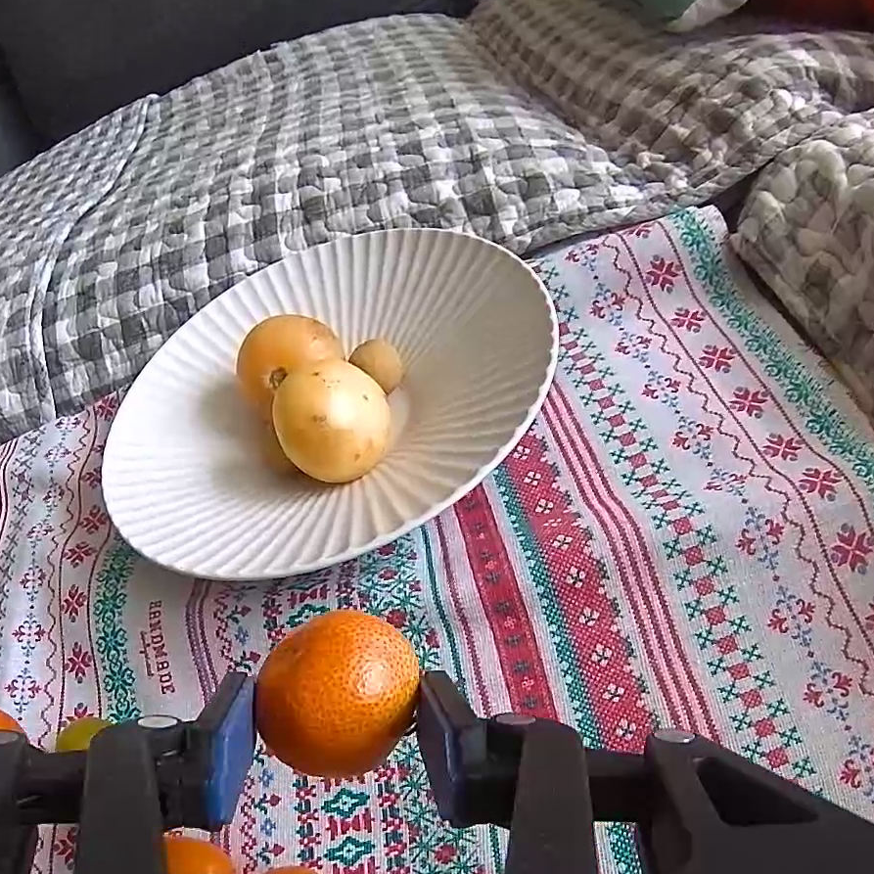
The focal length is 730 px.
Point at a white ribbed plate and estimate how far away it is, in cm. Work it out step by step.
Location: (439, 298)
Endpoints: (111, 518), (546, 290)
Span in the image = √((546 − 111)² + (518 − 290)²) = 491 px
True span ≈ 20.7 cm
Distance = focal length × true span ÷ span in the image = 730 × 20.7 ÷ 491 = 30.8 cm
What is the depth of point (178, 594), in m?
0.297
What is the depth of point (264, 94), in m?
0.587
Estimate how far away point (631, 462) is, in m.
0.264
